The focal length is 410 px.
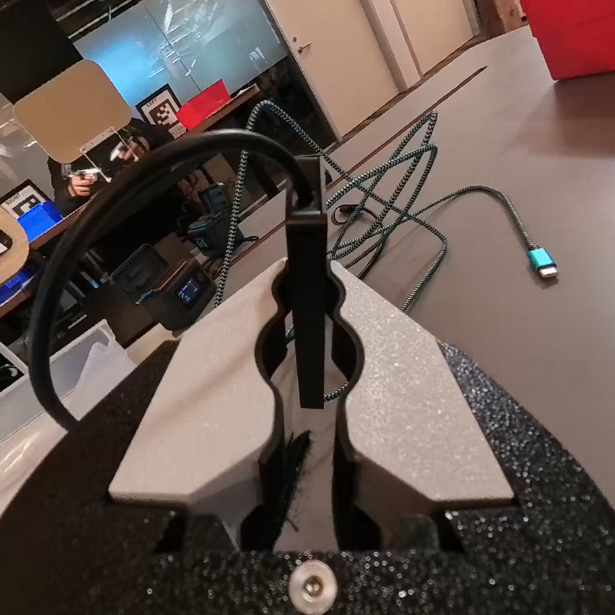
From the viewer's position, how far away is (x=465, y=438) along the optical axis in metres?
0.073

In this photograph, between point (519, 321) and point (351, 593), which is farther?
point (519, 321)

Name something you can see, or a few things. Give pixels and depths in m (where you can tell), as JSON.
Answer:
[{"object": "brown table", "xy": [611, 344], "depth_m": 0.178}, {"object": "screen", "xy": [190, 293], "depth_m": 0.469}, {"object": "slim black USB hub", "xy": [307, 292], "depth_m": 0.122}, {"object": "braided green-black cable", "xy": [390, 197]}]

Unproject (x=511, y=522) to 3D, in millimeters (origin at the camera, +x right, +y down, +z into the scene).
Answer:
(30, 32, 61)

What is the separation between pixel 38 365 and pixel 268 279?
0.060m

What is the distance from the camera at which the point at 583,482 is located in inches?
2.60

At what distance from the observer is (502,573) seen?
0.055m

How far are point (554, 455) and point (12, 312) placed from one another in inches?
77.25

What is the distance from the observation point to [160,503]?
0.063m

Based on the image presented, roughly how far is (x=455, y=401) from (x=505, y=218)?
257mm

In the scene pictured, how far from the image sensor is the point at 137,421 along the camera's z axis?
76 millimetres

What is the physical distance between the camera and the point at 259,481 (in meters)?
0.071

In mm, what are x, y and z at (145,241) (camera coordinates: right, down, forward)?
(-745, -304, 1874)

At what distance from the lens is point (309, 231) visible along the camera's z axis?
10.9 centimetres

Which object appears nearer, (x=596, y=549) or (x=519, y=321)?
(x=596, y=549)

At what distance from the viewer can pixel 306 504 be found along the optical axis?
0.655 ft

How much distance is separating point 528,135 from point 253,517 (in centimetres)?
39.3
